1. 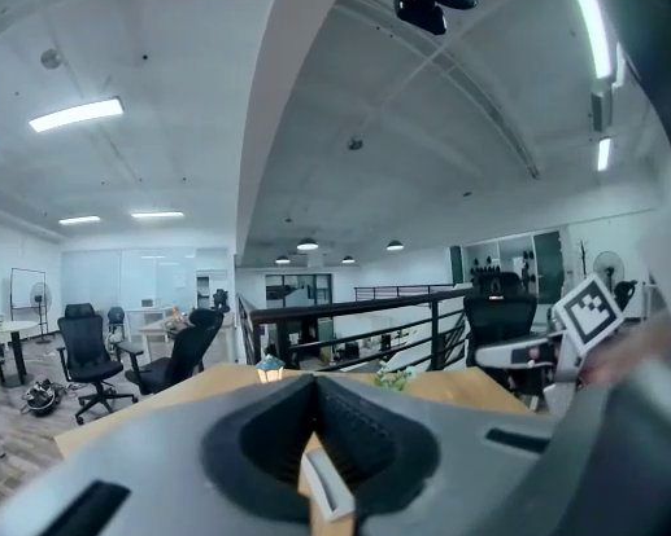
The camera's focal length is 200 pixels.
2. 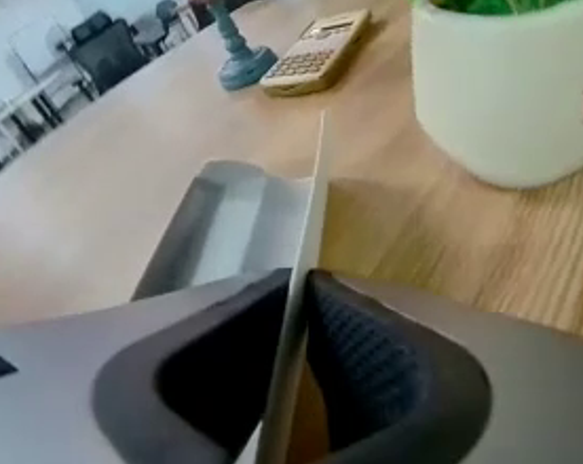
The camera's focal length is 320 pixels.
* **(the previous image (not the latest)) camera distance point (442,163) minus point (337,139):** 2.4 feet
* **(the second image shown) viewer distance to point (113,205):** 0.9 feet
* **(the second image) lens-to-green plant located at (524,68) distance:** 0.3 feet
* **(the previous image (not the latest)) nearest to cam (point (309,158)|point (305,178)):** point (309,158)
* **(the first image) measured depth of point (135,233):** 11.2 feet
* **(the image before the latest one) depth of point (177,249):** 13.4 feet
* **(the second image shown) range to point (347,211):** 0.6 feet
